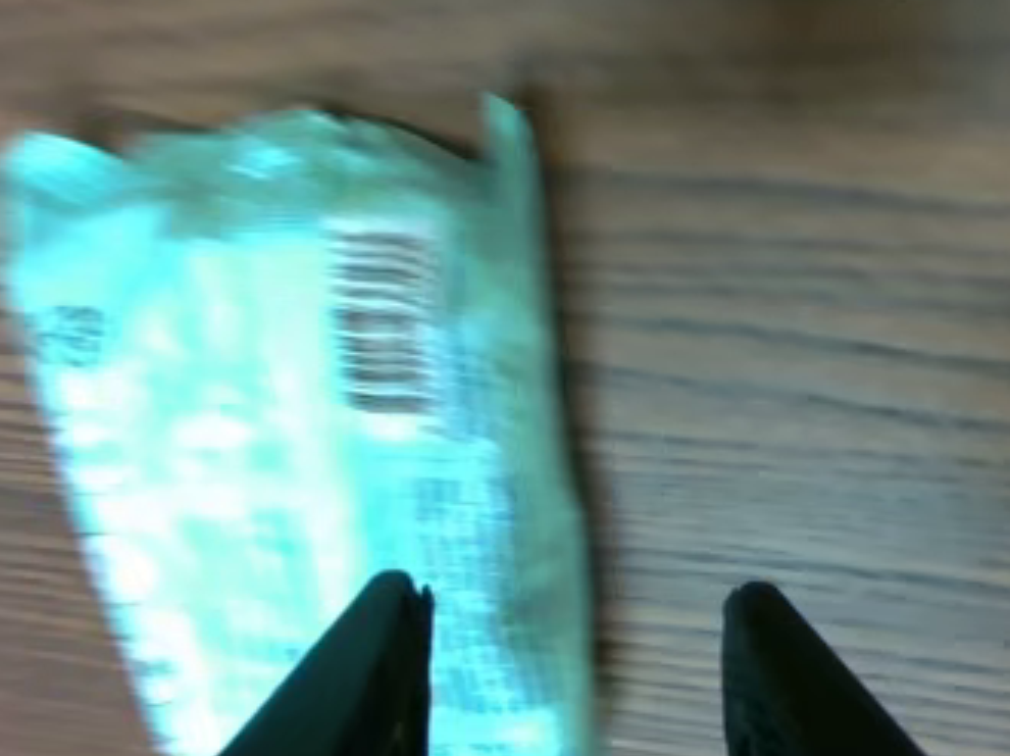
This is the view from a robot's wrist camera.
grip width for the barcode located at (384, 258) - 1 cm.
est. length of the barcode located at (384, 258) - 2 cm.
measured depth of the green packet located at (276, 273) - 12 cm.
